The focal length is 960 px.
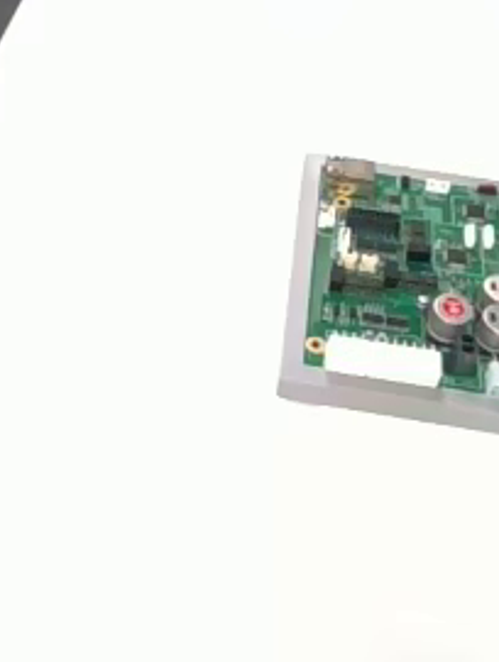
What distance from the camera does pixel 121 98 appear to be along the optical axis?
0.69m

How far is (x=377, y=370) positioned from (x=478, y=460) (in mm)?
70

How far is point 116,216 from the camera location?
23.83 inches

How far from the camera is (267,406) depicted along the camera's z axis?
0.53 meters

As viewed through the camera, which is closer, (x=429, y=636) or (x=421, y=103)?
(x=429, y=636)

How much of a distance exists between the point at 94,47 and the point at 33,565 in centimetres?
42.7

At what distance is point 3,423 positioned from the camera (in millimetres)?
499

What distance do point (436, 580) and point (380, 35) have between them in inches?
18.28

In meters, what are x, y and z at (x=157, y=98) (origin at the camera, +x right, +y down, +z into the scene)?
(-0.067, -0.170, 0.688)

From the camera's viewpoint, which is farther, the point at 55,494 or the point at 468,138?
the point at 468,138

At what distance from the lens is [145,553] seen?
18.28 inches

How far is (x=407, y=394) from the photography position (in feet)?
1.71

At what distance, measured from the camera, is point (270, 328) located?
0.56m

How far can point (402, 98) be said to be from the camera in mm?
715

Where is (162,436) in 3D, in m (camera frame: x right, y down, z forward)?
(-0.046, 0.055, 0.507)

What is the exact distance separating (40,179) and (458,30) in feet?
1.24

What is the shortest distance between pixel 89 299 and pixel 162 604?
0.623ft

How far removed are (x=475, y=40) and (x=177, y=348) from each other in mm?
406

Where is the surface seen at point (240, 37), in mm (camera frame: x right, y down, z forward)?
(-7, -232, 747)

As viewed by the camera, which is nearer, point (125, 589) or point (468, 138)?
point (125, 589)

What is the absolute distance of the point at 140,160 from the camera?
64.2 cm
